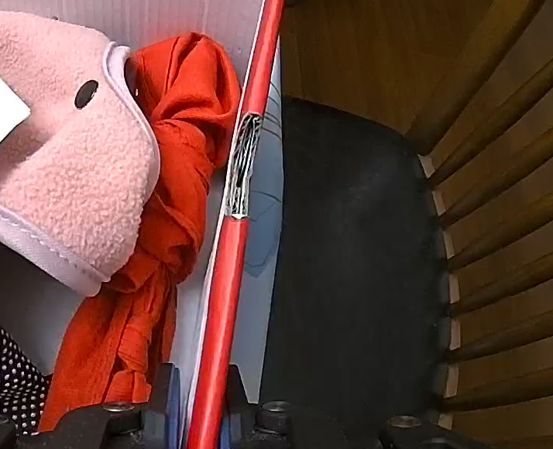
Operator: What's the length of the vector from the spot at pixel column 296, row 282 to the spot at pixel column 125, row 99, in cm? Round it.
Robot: 44 centimeters
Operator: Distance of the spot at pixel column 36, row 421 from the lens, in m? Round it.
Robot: 0.18 meters
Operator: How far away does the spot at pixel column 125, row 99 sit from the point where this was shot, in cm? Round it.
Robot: 19 centimeters
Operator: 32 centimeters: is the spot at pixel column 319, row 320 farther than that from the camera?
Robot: yes
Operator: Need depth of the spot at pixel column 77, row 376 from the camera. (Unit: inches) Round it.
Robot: 7 inches
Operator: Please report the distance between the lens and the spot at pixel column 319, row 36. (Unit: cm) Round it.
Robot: 129 centimeters
